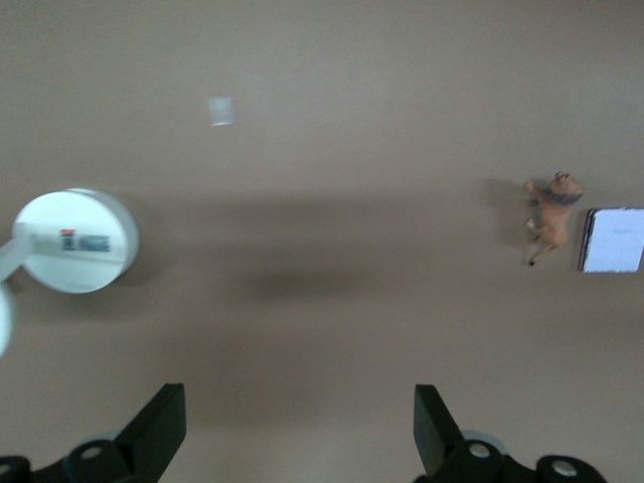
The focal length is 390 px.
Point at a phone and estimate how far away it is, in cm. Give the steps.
Pixel: (611, 240)
Endpoints: (610, 208), (610, 273)
Size in the image = 273 − 208 = 65 px
Real size ≈ 9.0 cm
Distance = focal length × real size / size in the image = 390 × 9.0 / 65 = 54.0 cm
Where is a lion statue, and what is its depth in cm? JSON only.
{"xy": [551, 210], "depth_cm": 45.0}
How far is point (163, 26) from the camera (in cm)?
41.4
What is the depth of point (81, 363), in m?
0.510
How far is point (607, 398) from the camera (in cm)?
59.2
